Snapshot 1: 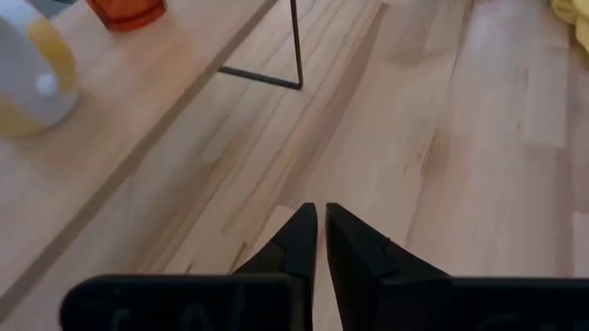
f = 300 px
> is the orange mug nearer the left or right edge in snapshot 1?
left
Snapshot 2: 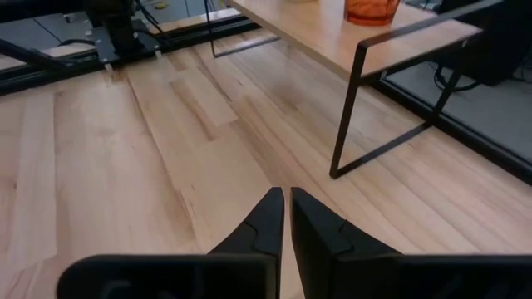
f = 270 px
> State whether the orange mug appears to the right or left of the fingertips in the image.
right
